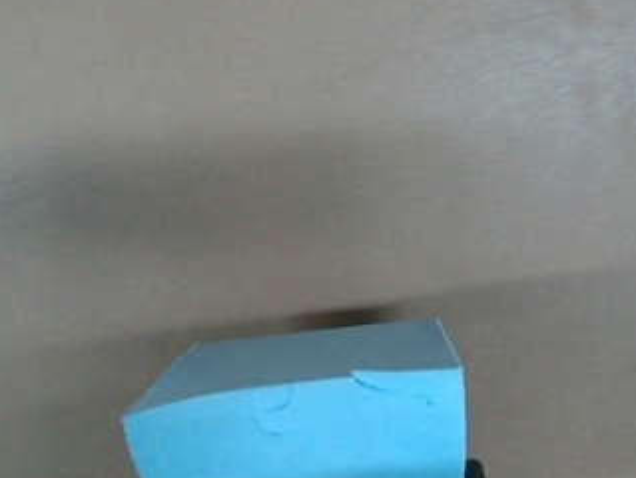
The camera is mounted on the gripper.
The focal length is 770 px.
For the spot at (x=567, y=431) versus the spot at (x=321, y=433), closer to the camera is the spot at (x=321, y=433).
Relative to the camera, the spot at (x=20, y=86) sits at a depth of 222mm.
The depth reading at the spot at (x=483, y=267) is 217mm.
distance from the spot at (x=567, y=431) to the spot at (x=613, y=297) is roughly 41mm
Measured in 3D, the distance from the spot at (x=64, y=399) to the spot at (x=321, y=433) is 121mm.
